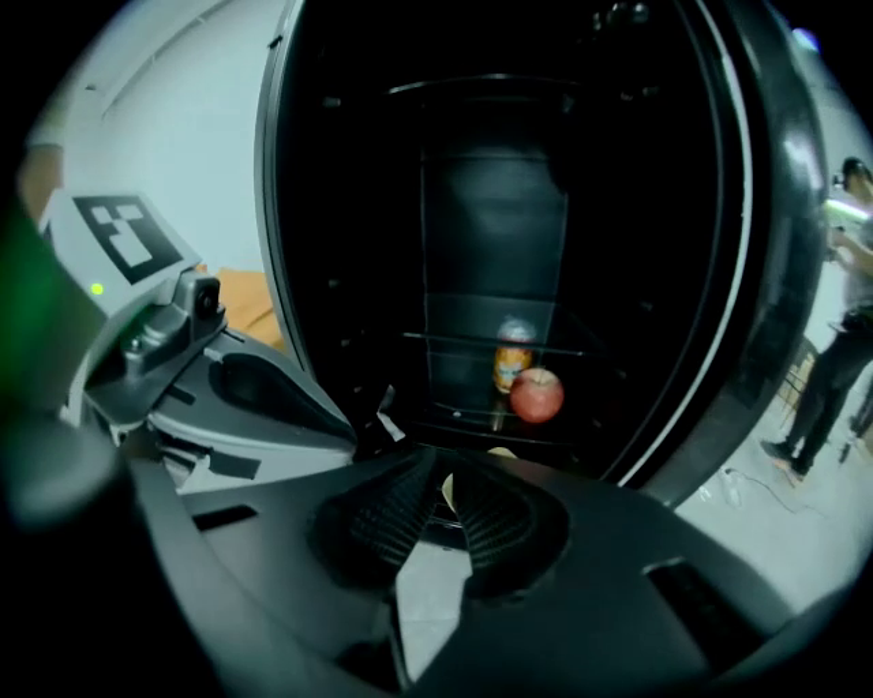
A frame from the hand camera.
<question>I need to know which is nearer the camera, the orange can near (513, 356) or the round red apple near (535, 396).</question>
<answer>For the orange can near (513, 356) versus the round red apple near (535, 396), closer to the camera is the round red apple.</answer>
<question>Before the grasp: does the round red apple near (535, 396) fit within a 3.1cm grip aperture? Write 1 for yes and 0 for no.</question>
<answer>0</answer>
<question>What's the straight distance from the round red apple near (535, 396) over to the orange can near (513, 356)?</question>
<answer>Between the round red apple near (535, 396) and the orange can near (513, 356), the distance is 2.8in.</answer>
